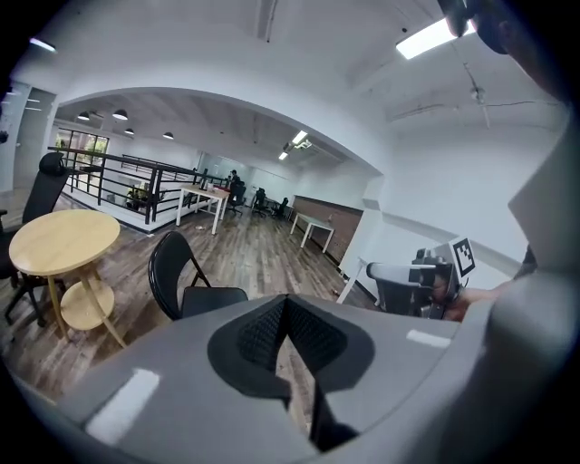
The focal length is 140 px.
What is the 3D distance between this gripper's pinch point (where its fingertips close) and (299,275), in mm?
2160

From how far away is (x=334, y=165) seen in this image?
4256mm

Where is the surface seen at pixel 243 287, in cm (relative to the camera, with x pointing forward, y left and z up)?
(142.5, 47.6, -68.6)

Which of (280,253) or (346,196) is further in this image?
(346,196)

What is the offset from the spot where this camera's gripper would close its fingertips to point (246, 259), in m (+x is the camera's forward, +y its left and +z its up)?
(1.938, 0.610, -0.456)

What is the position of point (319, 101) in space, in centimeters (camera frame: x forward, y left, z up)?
(159.0, -50.8, 188.0)

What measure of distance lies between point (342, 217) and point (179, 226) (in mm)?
3664

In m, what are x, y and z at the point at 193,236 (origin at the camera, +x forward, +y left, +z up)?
(2.042, 1.549, -0.170)

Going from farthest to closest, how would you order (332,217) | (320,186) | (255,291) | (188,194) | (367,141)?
1. (320,186)
2. (332,217)
3. (188,194)
4. (367,141)
5. (255,291)

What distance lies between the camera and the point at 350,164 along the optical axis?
3.491 meters

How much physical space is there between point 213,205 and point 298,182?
4.176 meters

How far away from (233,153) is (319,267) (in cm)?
606.8

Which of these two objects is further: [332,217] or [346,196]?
[332,217]

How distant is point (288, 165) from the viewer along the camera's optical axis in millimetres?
6287

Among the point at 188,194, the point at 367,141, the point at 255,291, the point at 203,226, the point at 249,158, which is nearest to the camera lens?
the point at 255,291

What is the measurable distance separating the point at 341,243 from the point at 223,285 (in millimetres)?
2736

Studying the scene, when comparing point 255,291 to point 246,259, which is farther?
point 246,259

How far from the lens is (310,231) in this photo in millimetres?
4830

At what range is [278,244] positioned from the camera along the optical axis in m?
3.207

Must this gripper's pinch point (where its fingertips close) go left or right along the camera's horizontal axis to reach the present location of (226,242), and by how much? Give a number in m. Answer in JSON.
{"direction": "left", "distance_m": 1.079}

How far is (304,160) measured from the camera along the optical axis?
20.857 feet

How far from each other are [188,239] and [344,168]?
4253 mm

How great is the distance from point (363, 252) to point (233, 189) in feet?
13.023

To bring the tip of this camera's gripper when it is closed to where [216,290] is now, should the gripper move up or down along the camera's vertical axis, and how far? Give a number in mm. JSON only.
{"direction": "down", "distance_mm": 357}

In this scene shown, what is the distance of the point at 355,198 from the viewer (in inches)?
118.07

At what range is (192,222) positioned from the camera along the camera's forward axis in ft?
8.394

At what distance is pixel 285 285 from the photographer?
69.15 inches
